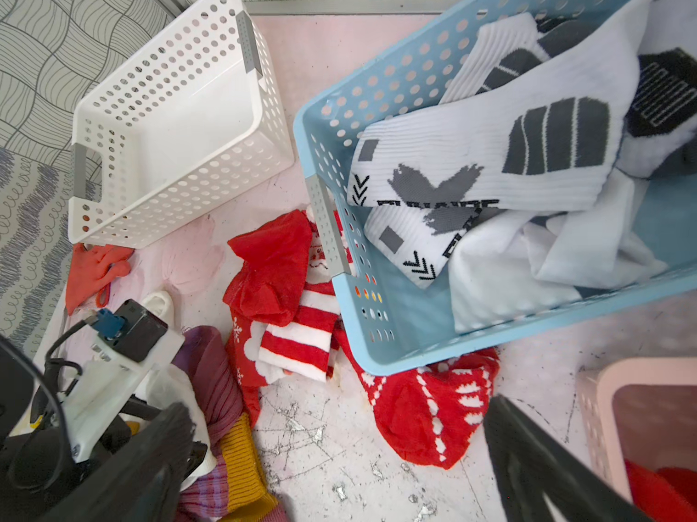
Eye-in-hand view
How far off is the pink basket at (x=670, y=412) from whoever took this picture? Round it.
0.19 m
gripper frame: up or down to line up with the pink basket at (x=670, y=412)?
Down
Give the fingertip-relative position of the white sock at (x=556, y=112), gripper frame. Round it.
0.13 m to the right, then 0.07 m up, then 0.14 m forward
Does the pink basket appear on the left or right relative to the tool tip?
Right
